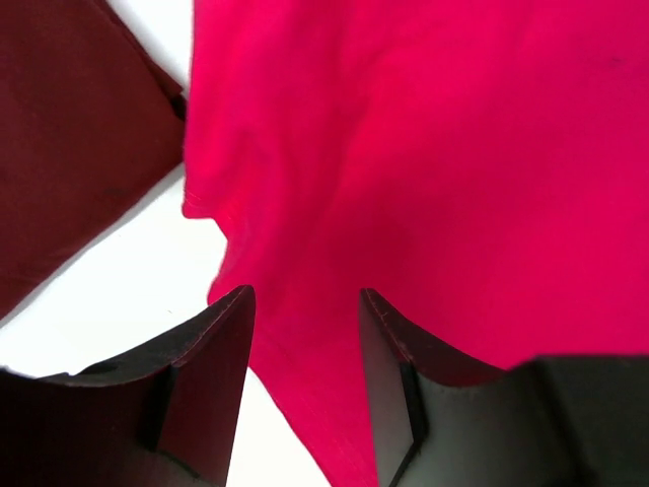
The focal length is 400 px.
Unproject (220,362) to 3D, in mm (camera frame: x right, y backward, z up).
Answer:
(-26, -102, -29)

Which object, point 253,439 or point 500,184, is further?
point 253,439

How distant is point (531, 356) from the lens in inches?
8.37

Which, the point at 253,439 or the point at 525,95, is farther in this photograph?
the point at 253,439

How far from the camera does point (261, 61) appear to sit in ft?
0.654

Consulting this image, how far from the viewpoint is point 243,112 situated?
203mm

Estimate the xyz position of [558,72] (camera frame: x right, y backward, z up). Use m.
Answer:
(0.114, -0.188, 0.085)

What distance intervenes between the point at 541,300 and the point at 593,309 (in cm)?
2.6

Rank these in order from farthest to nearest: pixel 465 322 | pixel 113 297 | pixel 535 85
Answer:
pixel 113 297, pixel 465 322, pixel 535 85

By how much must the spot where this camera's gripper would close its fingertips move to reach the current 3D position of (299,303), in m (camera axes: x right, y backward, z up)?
(-0.006, -0.075, -0.013)

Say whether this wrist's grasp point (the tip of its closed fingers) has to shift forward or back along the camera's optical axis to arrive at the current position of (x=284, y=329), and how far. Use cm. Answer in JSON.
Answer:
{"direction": "forward", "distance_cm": 7.7}

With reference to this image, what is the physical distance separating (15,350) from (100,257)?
0.093 m

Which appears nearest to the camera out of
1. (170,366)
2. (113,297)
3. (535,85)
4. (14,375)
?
(14,375)

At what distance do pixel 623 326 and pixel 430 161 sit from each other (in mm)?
130

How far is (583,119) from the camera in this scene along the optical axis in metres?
0.189

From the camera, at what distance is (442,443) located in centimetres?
6.0

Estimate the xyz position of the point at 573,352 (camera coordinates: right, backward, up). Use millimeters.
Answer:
(134, -208, -54)

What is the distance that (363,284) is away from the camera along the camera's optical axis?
219 millimetres

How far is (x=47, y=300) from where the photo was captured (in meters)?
0.248

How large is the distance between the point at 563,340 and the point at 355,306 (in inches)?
4.38

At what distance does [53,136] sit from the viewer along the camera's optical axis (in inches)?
7.63

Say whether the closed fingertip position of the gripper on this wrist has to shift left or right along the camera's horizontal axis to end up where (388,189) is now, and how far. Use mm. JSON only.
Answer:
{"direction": "right", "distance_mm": 41}

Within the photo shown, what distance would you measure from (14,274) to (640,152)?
33.2cm

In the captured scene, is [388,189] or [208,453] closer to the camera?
[208,453]

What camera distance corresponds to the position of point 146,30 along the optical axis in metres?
0.215

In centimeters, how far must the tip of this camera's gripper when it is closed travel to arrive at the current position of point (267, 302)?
7.8

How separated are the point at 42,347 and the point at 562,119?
0.331 m
